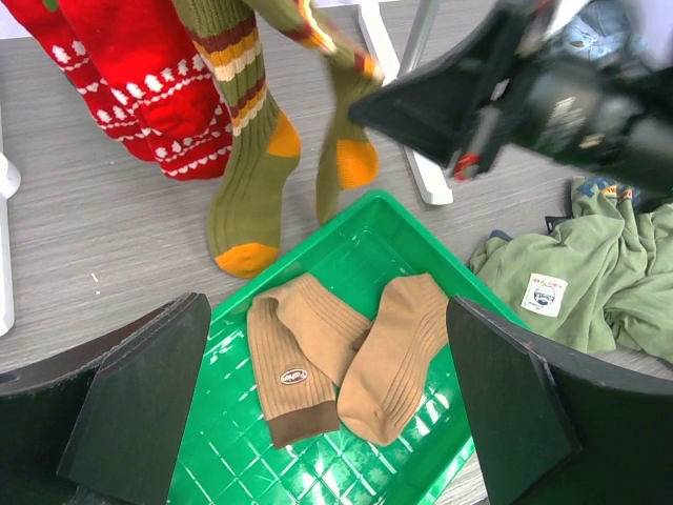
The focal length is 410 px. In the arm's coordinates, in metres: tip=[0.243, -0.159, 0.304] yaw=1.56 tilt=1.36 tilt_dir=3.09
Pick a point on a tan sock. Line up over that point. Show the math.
Tan sock: pixel (384, 383)
Going straight down, the gripper lands at: (286, 406)
Error right in the image ≈ 0.094 m
Error up in the image ≈ 0.020 m
Image right, in the arm's axes = (cos(yaw), sin(yaw)) = (cos(1.56), sin(1.56)) = (0.011, 1.000)
Image up, in the arm's axes = (-sin(yaw), cos(yaw)) = (-1.000, 0.011)
Move = error right · image right + error up · image up = 0.094 · (0.011, 1.000) + 0.020 · (-1.000, 0.011) = (-0.019, 0.094) m
Goal = tip + move = (0.243, -0.159) + (-0.019, 0.094) = (0.224, -0.065) m
Distance to move = √((-0.019)² + 0.094²) = 0.096 m
Lined up already (within 0.02 m)? 0.096 ≥ 0.02, so no
